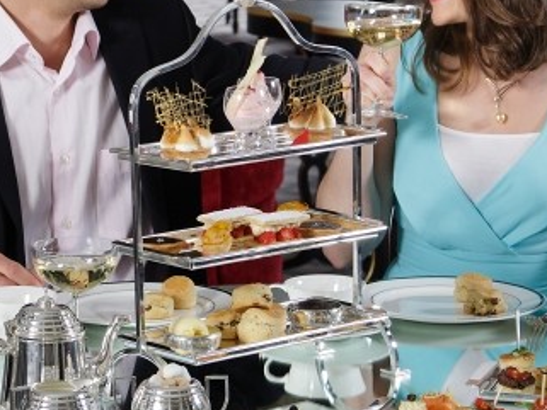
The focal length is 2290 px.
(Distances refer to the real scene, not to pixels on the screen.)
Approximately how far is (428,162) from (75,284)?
85cm

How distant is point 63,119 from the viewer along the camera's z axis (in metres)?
3.07

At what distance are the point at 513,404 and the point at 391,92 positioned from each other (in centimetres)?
59

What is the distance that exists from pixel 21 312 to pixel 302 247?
307 mm

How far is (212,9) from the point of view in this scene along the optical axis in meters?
11.7

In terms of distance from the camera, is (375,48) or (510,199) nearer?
(375,48)

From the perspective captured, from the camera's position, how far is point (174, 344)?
2.32 meters

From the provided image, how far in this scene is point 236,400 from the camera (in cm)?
234

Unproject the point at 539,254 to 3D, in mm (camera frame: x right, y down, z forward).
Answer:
(355, 66, 3113)

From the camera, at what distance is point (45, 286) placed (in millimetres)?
2579

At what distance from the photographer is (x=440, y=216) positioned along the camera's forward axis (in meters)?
3.12

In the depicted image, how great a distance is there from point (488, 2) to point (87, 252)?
81cm

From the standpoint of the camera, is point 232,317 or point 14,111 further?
point 14,111

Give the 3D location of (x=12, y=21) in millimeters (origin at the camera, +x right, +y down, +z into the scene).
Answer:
(-351, -249, 3071)

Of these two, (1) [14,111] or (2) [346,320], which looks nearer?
(2) [346,320]

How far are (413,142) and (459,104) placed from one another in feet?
0.27

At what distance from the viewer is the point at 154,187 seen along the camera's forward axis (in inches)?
122

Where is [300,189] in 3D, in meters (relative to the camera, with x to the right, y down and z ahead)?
(0.08, -0.05, 6.92)

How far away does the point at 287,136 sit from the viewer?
2399 mm

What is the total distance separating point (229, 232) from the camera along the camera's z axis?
7.90ft

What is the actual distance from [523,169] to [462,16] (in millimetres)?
220
